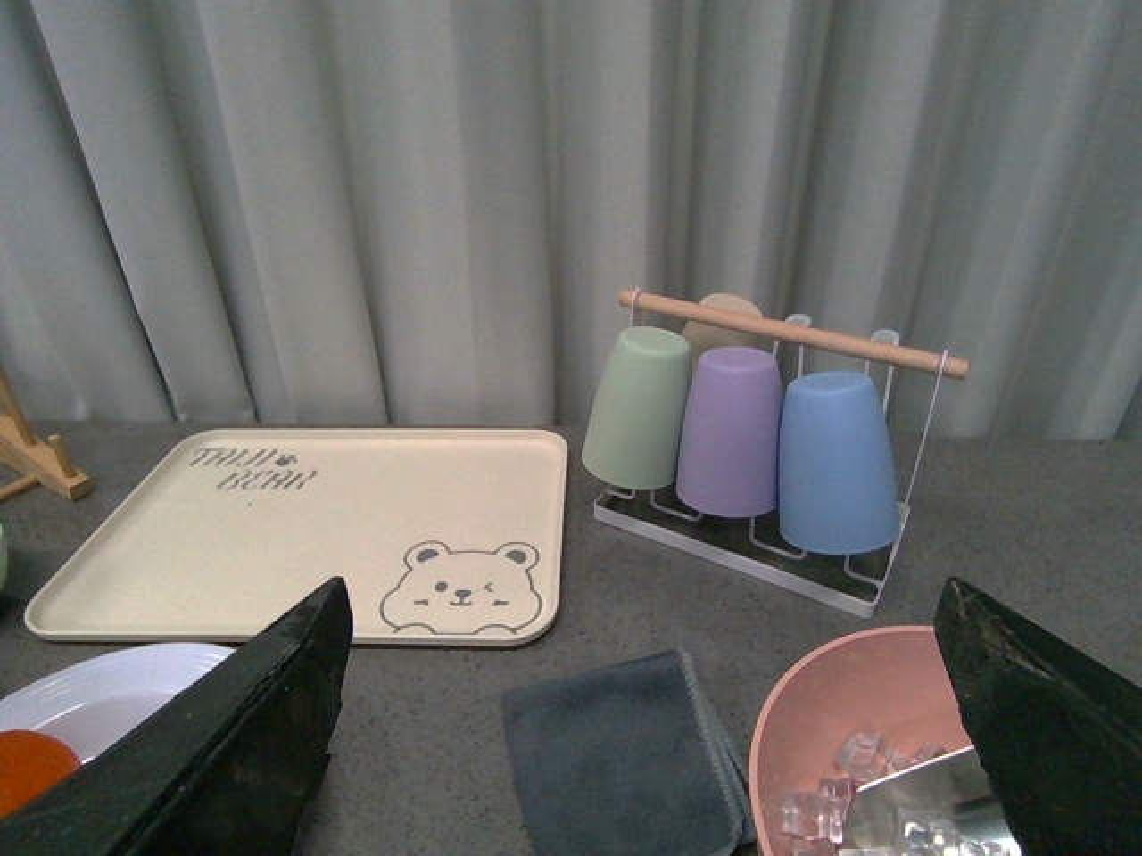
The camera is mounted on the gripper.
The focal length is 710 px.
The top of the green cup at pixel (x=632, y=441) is 164 mm above the table.
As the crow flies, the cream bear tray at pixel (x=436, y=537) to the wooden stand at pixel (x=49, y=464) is 370 mm.
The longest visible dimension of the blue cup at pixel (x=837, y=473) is 118 mm.
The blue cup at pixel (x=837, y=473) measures 68 mm across.
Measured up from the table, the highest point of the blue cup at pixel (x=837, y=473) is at 164 mm.
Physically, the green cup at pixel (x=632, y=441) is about 121 mm in length.
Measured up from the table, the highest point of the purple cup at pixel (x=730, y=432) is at 163 mm.
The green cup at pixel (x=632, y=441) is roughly 67 mm across.
